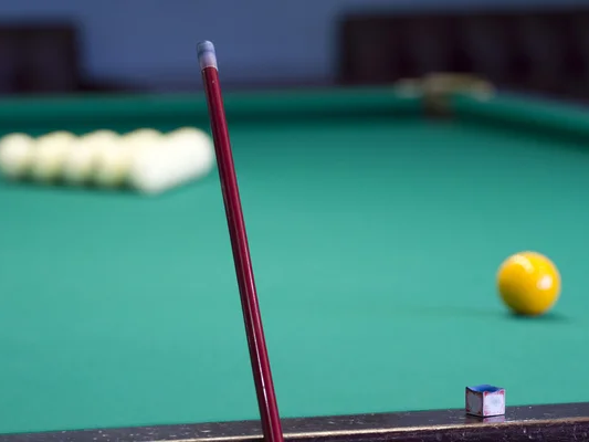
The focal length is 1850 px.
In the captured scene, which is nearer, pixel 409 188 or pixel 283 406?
pixel 283 406

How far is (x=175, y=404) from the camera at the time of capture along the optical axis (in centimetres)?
177

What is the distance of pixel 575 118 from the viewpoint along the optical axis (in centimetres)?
485

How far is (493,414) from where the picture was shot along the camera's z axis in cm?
161

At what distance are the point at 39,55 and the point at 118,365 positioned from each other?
21.9 ft

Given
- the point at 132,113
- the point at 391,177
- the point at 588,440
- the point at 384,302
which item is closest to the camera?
the point at 588,440

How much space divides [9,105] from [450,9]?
361cm

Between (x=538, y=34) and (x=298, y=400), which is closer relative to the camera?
(x=298, y=400)

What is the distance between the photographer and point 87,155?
4.14 m

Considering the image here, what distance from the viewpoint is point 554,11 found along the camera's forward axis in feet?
29.6

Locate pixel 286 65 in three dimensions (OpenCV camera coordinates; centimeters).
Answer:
(-4, -77, 917)

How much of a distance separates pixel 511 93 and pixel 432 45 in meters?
2.69

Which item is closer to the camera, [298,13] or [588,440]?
[588,440]

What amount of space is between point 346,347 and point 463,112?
403 cm

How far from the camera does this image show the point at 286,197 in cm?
403

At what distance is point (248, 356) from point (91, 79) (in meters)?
7.05

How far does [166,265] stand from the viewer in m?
2.92

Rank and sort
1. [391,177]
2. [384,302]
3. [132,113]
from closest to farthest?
[384,302]
[391,177]
[132,113]

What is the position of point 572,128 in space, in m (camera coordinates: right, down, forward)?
(0.75, -0.25, 4.95)

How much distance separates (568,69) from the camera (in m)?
8.96

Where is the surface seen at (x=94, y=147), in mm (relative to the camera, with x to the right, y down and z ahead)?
(-458, -168, 4228)

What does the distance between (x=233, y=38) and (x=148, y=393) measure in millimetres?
7309

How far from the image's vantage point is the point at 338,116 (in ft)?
20.8
